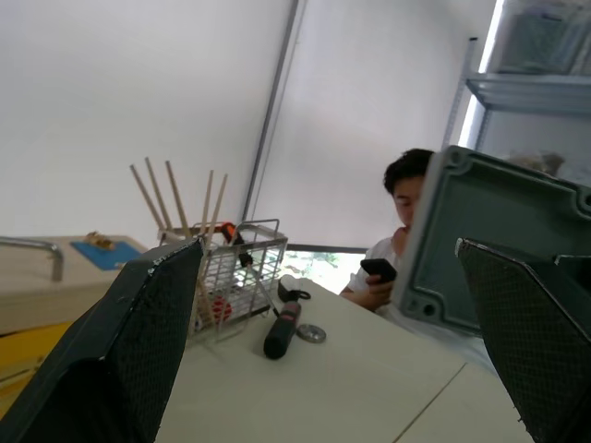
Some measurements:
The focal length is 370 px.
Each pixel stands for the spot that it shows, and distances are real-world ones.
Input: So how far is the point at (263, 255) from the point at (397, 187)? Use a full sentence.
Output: distance from the point at (263, 255) to the point at (397, 187) is roughly 46.3 centimetres
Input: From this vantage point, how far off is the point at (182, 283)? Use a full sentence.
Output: The point at (182, 283) sits 8.7 centimetres from the camera.
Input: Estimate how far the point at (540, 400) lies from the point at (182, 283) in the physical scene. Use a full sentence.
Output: The point at (540, 400) lies at a distance from the point at (182, 283) of about 7.8 centimetres.
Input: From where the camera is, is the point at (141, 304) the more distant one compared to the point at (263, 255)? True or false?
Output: False
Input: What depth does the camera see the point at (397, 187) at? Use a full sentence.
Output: From the lens, the point at (397, 187) is about 88.3 centimetres away.
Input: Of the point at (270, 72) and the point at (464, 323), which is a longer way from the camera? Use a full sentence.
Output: Of the point at (270, 72) and the point at (464, 323), the one with the larger depth is the point at (270, 72).
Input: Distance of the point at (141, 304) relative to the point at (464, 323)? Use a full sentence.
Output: The Euclidean distance from the point at (464, 323) to the point at (141, 304) measures 10.6 centimetres.
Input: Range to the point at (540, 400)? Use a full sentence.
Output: The range from the camera to the point at (540, 400) is 6.8 centimetres.
